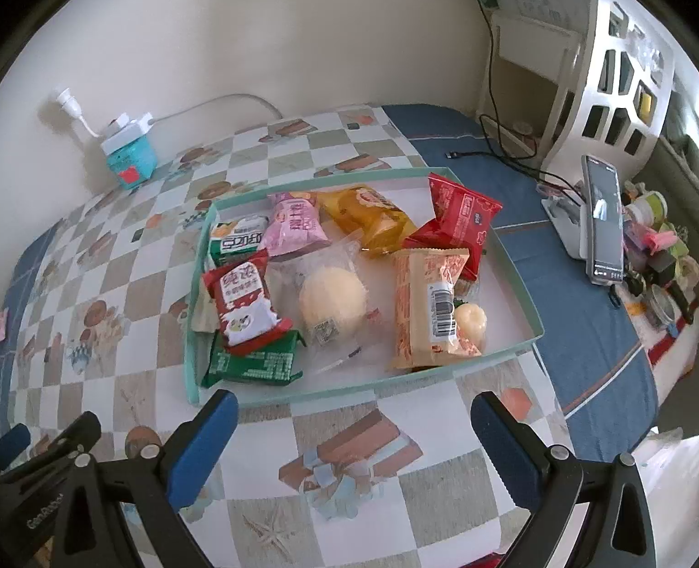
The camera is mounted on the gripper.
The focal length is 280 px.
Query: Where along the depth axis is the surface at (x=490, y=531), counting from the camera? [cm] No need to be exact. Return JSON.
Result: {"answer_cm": 12}
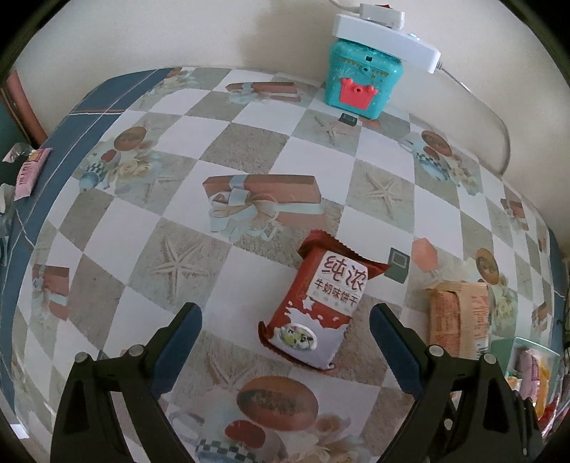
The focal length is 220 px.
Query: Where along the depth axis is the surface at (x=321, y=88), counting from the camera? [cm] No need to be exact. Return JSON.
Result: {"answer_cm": 24}
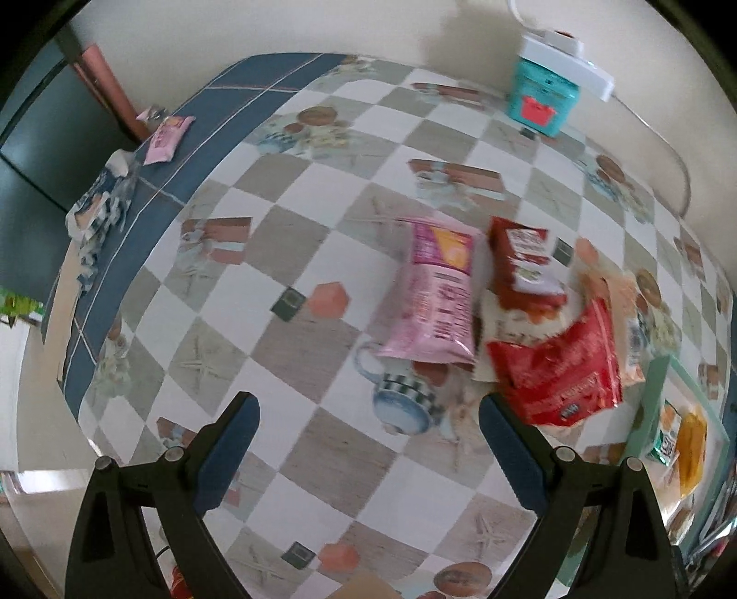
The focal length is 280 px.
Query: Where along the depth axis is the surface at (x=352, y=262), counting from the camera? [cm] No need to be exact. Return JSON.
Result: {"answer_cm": 22}
